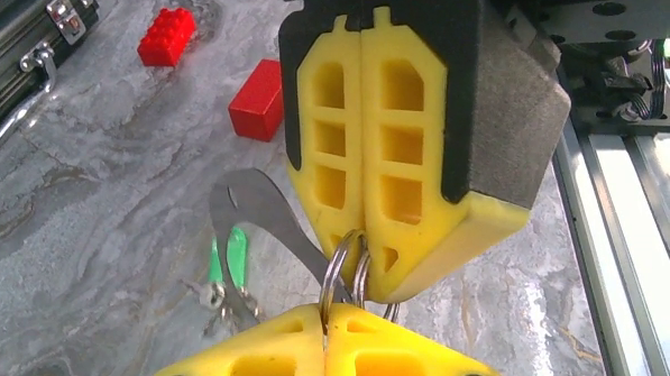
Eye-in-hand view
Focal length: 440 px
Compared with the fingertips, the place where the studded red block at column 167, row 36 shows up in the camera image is higher.
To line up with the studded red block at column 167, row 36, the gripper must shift left.
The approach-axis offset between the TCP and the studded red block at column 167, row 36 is 13.5 in.
